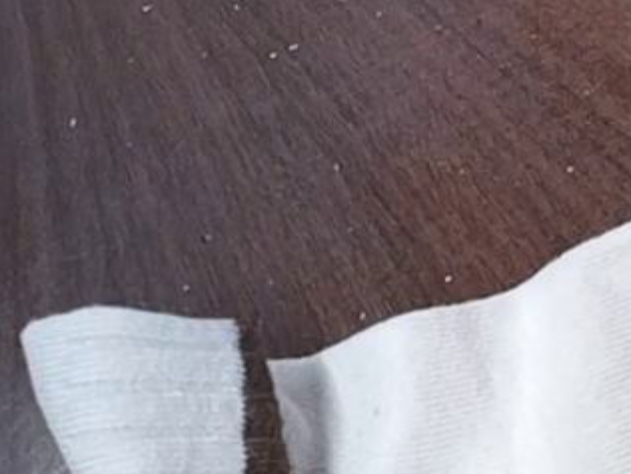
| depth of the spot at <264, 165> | 150 millimeters |
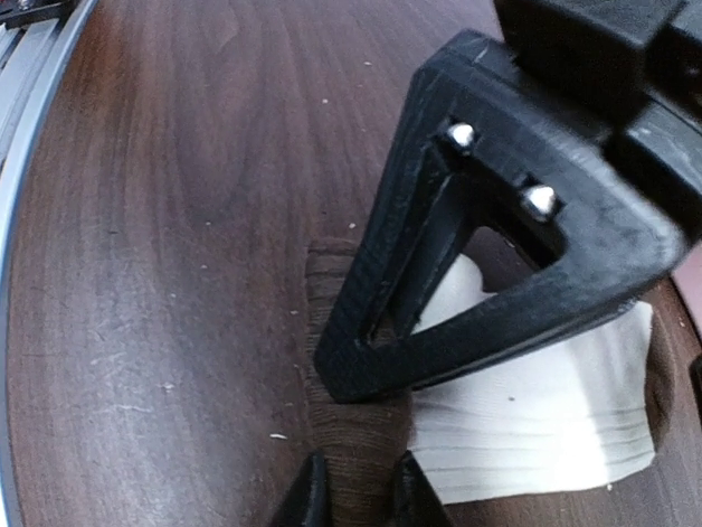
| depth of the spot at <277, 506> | 87 millimeters |
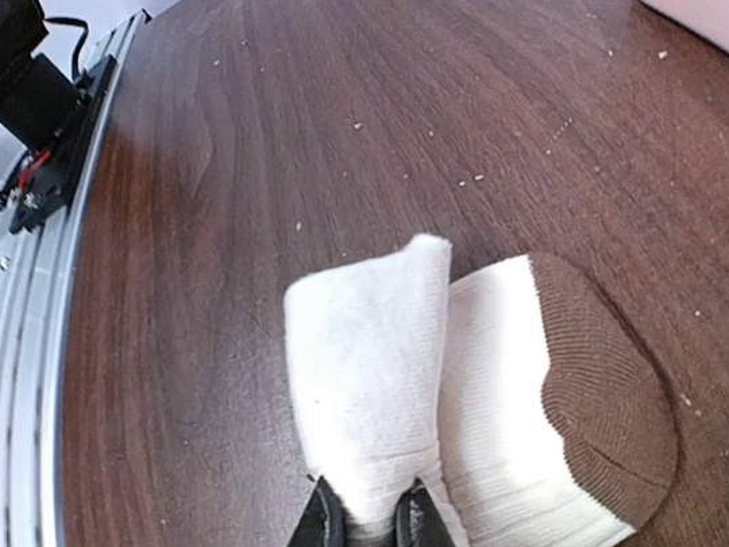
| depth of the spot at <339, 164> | 144 millimeters |
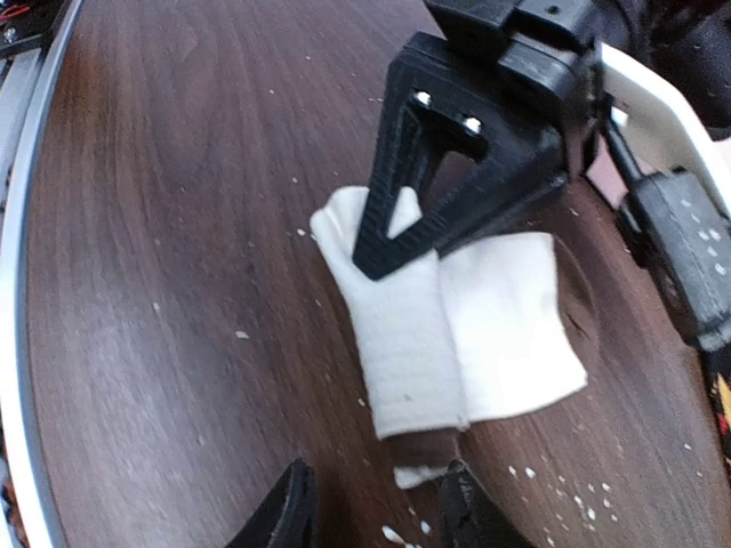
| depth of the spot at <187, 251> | 140 millimeters |
